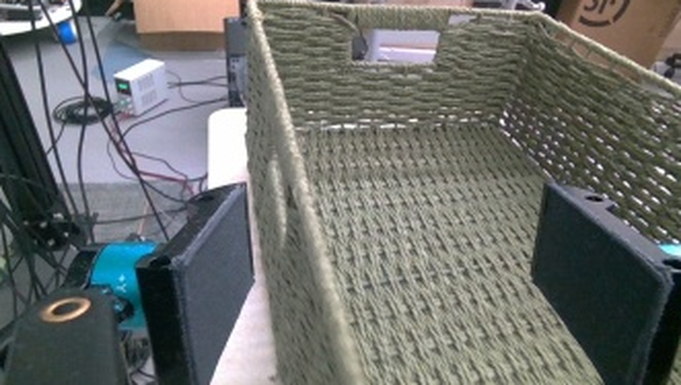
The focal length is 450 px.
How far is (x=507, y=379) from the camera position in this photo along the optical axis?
0.24 meters

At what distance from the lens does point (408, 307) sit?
27.7cm

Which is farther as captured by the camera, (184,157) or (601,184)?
(184,157)

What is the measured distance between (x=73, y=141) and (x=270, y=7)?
1.55 m

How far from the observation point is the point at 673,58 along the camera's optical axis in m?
2.70

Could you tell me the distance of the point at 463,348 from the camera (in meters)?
0.25

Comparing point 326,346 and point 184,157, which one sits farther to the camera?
point 184,157

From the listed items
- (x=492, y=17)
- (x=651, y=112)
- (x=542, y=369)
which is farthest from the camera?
(x=492, y=17)

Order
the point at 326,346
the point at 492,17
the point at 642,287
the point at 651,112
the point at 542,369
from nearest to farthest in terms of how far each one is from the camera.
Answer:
1. the point at 642,287
2. the point at 326,346
3. the point at 542,369
4. the point at 651,112
5. the point at 492,17

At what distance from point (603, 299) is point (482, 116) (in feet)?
1.28

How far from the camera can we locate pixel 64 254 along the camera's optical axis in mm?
1059

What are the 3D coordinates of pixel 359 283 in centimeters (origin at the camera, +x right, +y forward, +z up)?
(1.2, 28.9, -5.9)

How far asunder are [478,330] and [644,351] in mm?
204

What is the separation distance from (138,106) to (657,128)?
5.833 ft

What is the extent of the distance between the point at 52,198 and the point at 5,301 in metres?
0.25

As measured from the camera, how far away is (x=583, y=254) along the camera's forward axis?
8.9cm

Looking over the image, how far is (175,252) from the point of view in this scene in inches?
2.97

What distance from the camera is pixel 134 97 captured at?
5.684 ft

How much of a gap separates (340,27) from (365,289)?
0.22 metres

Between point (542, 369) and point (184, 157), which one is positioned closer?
point (542, 369)

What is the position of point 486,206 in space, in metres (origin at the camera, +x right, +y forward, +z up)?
(0.120, 0.361, -0.012)

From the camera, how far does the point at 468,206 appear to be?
0.36 m

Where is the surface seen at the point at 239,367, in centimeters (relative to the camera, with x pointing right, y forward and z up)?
(-5.7, 25.0, -9.9)
